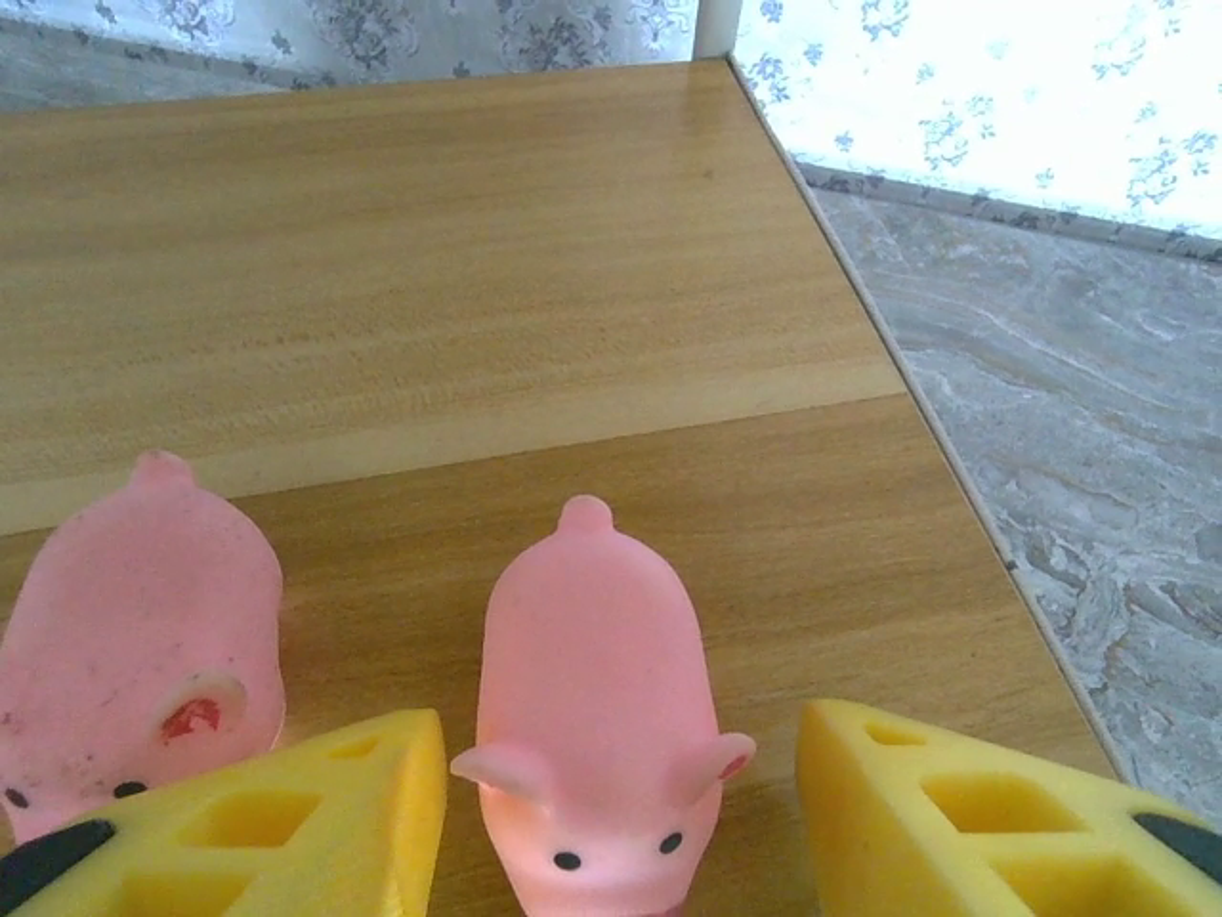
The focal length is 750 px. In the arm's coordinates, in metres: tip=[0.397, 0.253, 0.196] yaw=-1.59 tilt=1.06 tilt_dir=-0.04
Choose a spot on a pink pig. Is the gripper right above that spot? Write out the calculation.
Pink pig: pixel (583, 640)
Going straight down, the gripper lands at: (622, 741)
Offset right in the picture ≈ -0.005 m
Offset up in the picture ≈ 0.008 m
Picture right, in the arm's axes = (cos(yaw), sin(yaw)) = (cos(-1.59), sin(-1.59)) = (-0.019, -1.000)
Picture up, in the arm's axes = (-sin(yaw), cos(yaw)) = (1.000, -0.019)
Move = offset right × picture right + offset up × picture up = -0.005 × (-0.019, -1.000) + 0.008 × (1.000, -0.019) = (0.008, 0.005) m
Goal = tip + move = (0.397, 0.253) + (0.008, 0.005) = (0.405, 0.258) m
Distance to move = √(0.008² + 0.005²) = 0.009 m
Lined up (within 0.02 m)? 0.009 < 0.02, so yes
